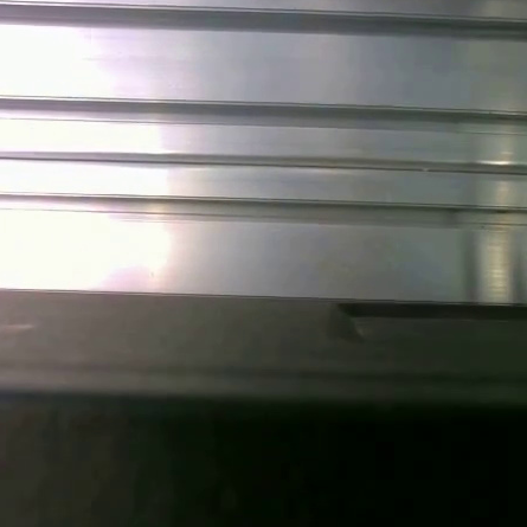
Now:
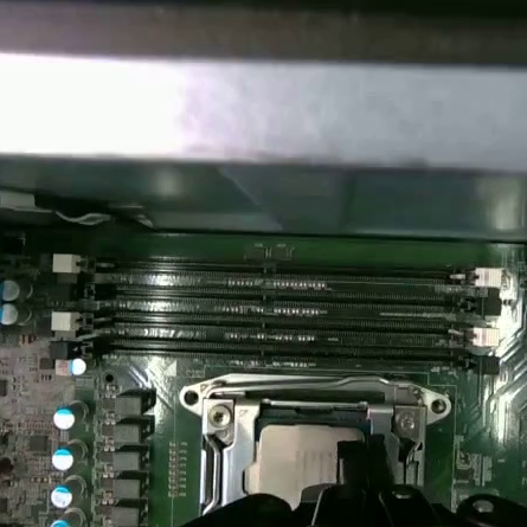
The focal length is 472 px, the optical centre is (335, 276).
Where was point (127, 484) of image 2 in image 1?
out of view
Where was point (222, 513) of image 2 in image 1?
on the gripper
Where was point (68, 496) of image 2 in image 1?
out of view
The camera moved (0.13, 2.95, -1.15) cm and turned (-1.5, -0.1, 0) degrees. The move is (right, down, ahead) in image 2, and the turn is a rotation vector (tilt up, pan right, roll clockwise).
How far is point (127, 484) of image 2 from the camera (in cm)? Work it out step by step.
Same point in image 1: out of view, so can't triangulate
Estimated depth: about 17.2 cm
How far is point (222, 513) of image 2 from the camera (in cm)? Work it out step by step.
Same point in image 1: it moves with the camera, so can't triangulate
Estimated depth: about 10.0 cm
